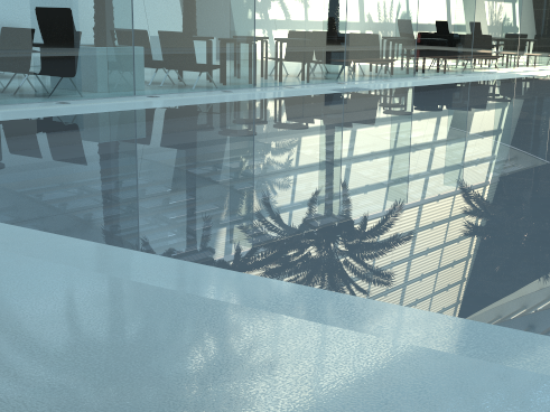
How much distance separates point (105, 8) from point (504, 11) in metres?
13.6

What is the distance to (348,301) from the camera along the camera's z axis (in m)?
4.54

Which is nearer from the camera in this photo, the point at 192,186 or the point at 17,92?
the point at 192,186

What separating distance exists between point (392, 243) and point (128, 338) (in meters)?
2.34

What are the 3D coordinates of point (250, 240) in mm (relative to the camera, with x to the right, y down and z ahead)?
(-143, 206, 5796)

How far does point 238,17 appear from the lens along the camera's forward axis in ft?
53.3

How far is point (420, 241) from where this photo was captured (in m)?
5.86

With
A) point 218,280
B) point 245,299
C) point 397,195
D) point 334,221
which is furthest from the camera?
point 397,195

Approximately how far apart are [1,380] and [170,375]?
573mm

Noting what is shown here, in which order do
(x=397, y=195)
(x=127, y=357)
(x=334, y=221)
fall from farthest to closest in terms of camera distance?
(x=397, y=195) → (x=334, y=221) → (x=127, y=357)

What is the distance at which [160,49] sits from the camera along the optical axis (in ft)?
48.8

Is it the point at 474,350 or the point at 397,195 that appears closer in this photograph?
the point at 474,350

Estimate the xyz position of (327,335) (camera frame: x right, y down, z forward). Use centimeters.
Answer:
(21, 52, 392)

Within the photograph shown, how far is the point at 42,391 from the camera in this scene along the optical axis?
329cm

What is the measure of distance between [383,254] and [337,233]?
583 mm

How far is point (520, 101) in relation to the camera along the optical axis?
651 inches

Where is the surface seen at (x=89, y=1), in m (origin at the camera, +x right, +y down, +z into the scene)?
(-2.45, -2.68, 13.67)

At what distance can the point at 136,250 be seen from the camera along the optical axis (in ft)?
18.0

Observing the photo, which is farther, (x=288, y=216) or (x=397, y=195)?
(x=397, y=195)

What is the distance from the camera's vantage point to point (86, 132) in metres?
10.6

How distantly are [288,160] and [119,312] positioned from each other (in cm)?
497

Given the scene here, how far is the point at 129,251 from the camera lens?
544cm

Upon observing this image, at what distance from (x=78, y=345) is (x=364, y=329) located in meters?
1.17
